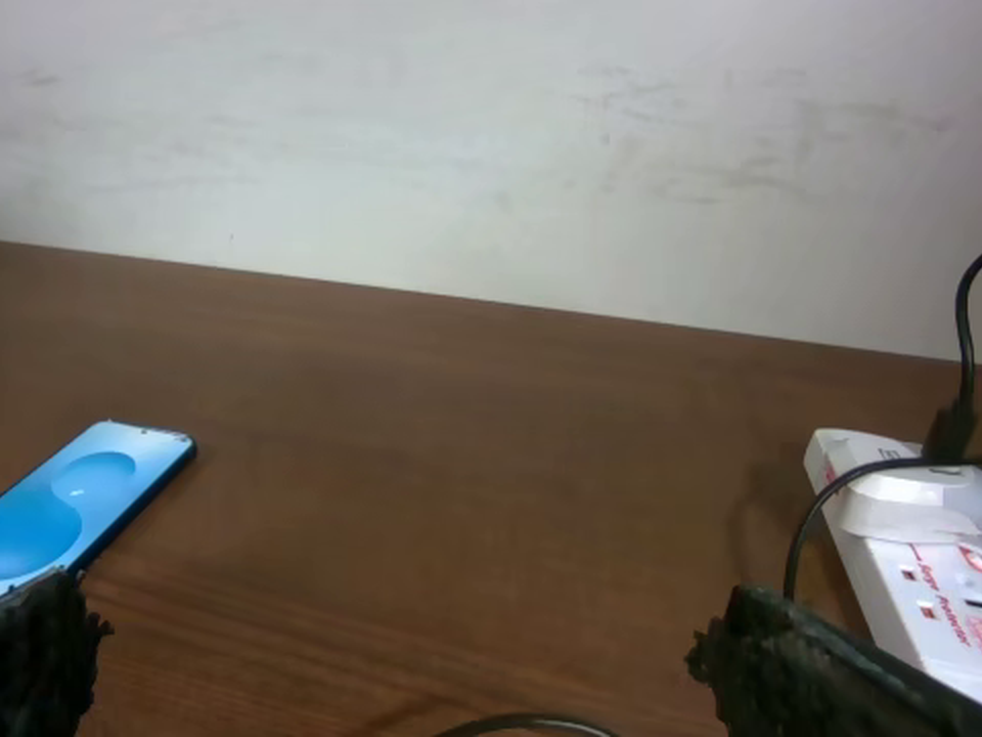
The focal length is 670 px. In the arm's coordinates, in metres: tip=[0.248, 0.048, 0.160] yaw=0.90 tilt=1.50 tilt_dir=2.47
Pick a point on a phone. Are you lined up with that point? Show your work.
Phone: pixel (41, 531)
Spot straight below the gripper: below the image
Error right in the image ≈ -0.184 m
Error up in the image ≈ 0.187 m
Image right, in the arm's axes = (cos(yaw), sin(yaw)) = (cos(0.90), sin(0.90)) = (0.622, 0.783)
Image up, in the arm's axes = (-sin(yaw), cos(yaw)) = (-0.783, 0.622)
Move = error right × image right + error up × image up = -0.184 × (0.622, 0.783) + 0.187 × (-0.783, 0.622) = (-0.261, -0.028) m
Goal = tip + move = (0.248, 0.048) + (-0.261, -0.028) = (-0.013, 0.020) m
Length of the move = √((-0.261)² + (-0.028)²) = 0.262 m
Lined up (within 0.02 m)? 0.262 ≥ 0.02, so no
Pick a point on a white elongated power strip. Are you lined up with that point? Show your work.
White elongated power strip: pixel (952, 617)
Spot straight below the gripper: below the image
Error right in the image ≈ 0.234 m
Error up in the image ≈ 0.130 m
Image right, in the arm's axes = (cos(yaw), sin(yaw)) = (cos(0.90), sin(0.90)) = (0.622, 0.783)
Image up, in the arm's axes = (-sin(yaw), cos(yaw)) = (-0.783, 0.622)
Move = error right × image right + error up × image up = 0.234 × (0.622, 0.783) + 0.130 × (-0.783, 0.622) = (0.044, 0.264) m
Goal = tip + move = (0.248, 0.048) + (0.044, 0.264) = (0.292, 0.312) m
Length of the move = √(0.044² + 0.264²) = 0.268 m
Lined up (within 0.02 m)? 0.268 ≥ 0.02, so no
